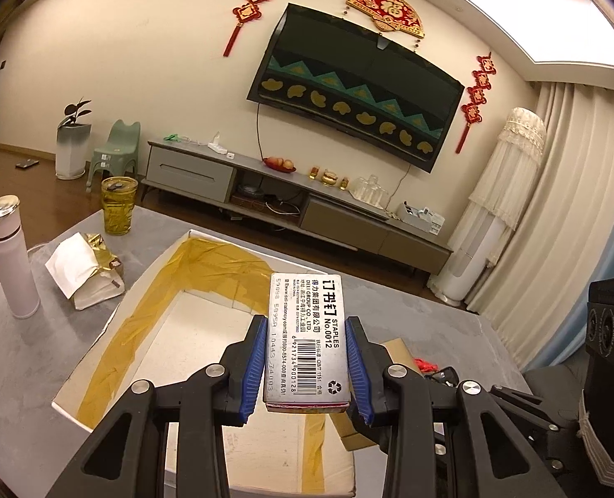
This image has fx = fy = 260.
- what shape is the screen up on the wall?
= a wide rectangle
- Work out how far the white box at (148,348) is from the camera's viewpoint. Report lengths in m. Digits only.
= 0.3
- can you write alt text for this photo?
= a robot gripper holds a small box of staples above an open box on a grey table in a living room.
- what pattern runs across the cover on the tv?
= it has a green zigzag band with a row of tan, leaf-like shapes below it.
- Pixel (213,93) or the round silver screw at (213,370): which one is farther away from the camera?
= pixel (213,93)
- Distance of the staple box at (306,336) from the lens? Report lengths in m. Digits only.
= 0.1
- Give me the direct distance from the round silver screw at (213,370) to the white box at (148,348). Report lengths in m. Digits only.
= 0.3
